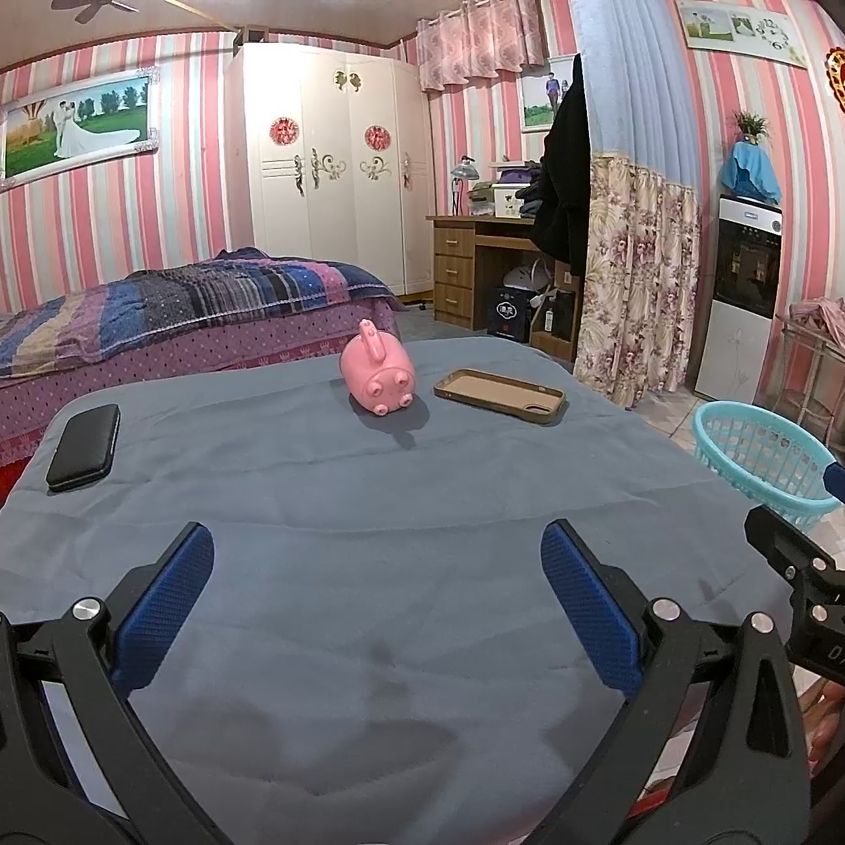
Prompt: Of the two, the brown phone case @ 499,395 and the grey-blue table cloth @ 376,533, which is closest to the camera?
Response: The grey-blue table cloth.

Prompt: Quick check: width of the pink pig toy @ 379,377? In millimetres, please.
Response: 76 mm.

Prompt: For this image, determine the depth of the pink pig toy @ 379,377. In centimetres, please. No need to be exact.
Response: 41 cm.

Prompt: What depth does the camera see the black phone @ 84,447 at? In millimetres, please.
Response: 362 mm.

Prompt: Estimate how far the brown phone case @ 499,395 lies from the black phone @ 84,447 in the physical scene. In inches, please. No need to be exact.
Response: 19 in.

